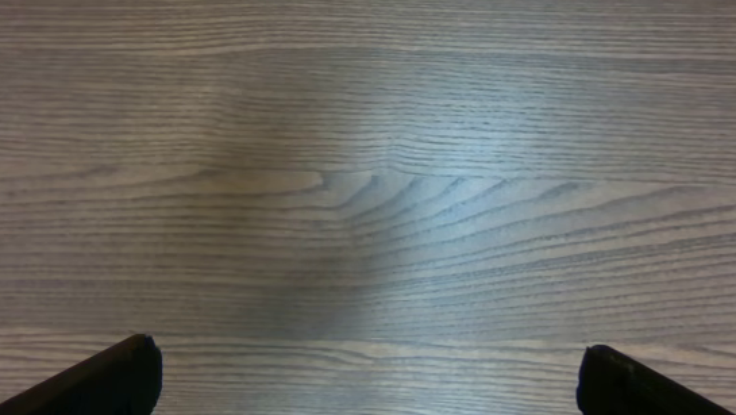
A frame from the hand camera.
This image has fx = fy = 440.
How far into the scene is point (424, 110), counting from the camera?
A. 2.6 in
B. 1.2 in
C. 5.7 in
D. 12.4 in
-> D.
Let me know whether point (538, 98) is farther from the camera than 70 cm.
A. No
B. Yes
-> A.
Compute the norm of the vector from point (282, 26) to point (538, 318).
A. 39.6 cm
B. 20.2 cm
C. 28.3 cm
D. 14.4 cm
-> C.
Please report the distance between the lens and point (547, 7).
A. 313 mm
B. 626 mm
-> A.
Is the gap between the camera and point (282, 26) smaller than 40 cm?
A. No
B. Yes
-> B.
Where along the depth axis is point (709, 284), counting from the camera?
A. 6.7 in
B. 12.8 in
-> B.
